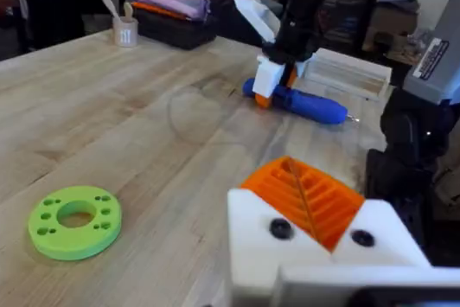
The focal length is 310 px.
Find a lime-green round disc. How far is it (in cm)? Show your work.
Location: (67, 243)
Endpoints: (28, 223), (120, 223)
Size in pixels = 120 - 28 = 92 px
Actual size ≈ 8.5 cm
Distance = focal length · actual size / size in pixels = 310 · 8.5 / 92 = 28.6 cm
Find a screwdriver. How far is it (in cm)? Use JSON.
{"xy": [314, 107], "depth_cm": 57.8}
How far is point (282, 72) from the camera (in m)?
0.582
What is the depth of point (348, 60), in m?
0.774
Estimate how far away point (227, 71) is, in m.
0.734
